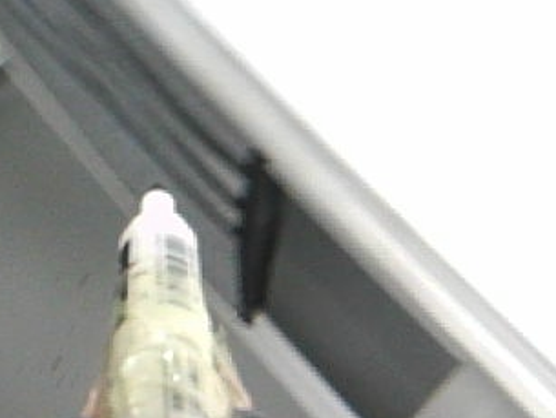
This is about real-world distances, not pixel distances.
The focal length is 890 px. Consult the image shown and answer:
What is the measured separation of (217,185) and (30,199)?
74.5 cm

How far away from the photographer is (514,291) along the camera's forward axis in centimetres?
29.5

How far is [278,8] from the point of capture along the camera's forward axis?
0.32 m

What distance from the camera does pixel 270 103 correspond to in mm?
331

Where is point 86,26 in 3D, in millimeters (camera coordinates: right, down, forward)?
(-114, -109, 529)

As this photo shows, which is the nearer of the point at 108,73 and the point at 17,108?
the point at 108,73

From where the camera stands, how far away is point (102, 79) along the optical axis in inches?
22.06

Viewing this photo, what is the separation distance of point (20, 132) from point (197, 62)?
0.94 metres

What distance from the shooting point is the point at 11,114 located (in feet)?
4.06

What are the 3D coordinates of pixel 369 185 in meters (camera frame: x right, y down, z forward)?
(0.031, -0.008, 0.316)

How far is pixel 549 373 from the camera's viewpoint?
296mm

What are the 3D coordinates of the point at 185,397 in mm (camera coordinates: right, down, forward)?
(-12, 24, 113)

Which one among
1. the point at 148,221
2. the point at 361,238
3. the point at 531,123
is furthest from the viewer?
the point at 361,238

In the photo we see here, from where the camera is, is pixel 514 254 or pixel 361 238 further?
pixel 361 238

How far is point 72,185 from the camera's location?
1.20m

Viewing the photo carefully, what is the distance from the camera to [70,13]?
1.749 feet

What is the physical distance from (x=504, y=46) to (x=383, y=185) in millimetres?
62

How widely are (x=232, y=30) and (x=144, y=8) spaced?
0.04m

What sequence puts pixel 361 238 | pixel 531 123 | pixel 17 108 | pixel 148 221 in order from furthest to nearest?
1. pixel 17 108
2. pixel 361 238
3. pixel 531 123
4. pixel 148 221

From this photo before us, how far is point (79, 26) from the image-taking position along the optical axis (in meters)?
0.54

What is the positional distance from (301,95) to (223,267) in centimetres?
30.1

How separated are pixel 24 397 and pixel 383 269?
0.87 m

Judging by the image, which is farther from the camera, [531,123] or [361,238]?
[361,238]
